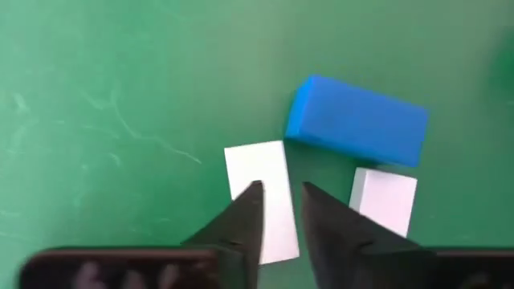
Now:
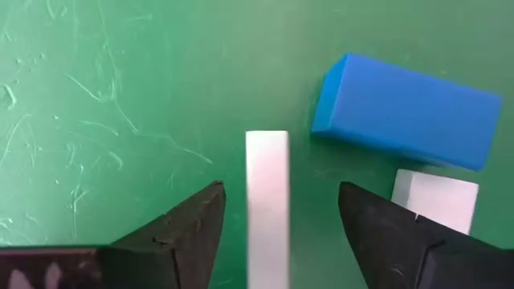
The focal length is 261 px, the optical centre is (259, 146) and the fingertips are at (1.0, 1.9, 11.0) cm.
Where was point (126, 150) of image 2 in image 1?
[124, 151]
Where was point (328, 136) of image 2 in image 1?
[299, 141]
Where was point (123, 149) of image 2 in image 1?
[121, 150]
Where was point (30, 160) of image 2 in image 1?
[35, 160]
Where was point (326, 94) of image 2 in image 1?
[297, 106]
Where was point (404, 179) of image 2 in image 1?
[360, 175]
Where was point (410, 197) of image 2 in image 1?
[364, 189]
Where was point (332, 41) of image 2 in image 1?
[302, 61]
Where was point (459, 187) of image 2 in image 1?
[403, 181]
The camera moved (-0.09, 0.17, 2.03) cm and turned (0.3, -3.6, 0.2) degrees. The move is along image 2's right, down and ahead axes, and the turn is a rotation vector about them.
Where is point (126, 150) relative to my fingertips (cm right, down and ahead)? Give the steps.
Same point in image 1: (124, 151)
Lens distortion: small
Without the rotation = (124, 151) rotated by (-0.3, 3.6, -0.2) degrees = (144, 153)
Parallax in x = 144 - 126 = 18 px
Pixels from centre = 144 - 259 = -115 px
Depth = (focal length * move right - pixels from centre * move ahead) / parallax = (261 * (-0.09) - (-115) * 2.03) / 18 = (-23.49 - (-233.45)) / 18 = 209.96 / 18 = 11.7 cm
Right of the camera = (x - centre x) * depth / focal length = (126 - 259) * 11.7 / 261 = -6.0 cm
Down from the camera = (y - centre y) * depth / focal length = (150 - 146) * 11.7 / 261 = 0.2 cm
From the fingertips = (right, down, depth) - fingertips = (-6.0, 0.2, 11.7) - (1.0, 1.9, 11.0) = (-7.0, -1.7, 0.7) cm
Would the fingertips close on that exact spot? no
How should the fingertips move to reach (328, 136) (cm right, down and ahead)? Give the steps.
Same point in image 1: (299, 141)
Lens distortion: small
Without the rotation = (299, 141) rotated by (-0.3, 3.6, -0.2) degrees = (316, 142)
Parallax in x = 316 - 328 = -12 px
Pixels from centre = 316 - 259 = 57 px
Depth = (focal length * move right - pixels from centre * move ahead) / parallax = (261 * (-0.09) - 57 * 2.03) / (-12) = (-23.49 - 115.71) / (-12) = -139.2 / (-12) = 11.6 cm
Right of the camera = (x - centre x) * depth / focal length = (328 - 259) * 11.6 / 261 = 3.1 cm
Down from the camera = (y - centre y) * depth / focal length = (136 - 146) * 11.6 / 261 = -0.4 cm
From the fingertips = (right, down, depth) - fingertips = (3.1, -0.4, 11.6) - (1.0, 1.9, 11.0) = (2.1, -2.3, 0.6) cm
Would the fingertips close on that exact spot? no
